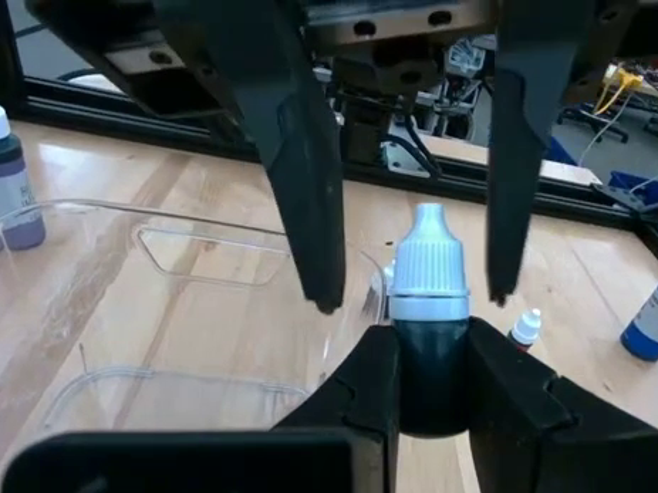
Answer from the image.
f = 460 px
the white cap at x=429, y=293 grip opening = 1.5 cm.
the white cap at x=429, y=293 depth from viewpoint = 9.9 cm.
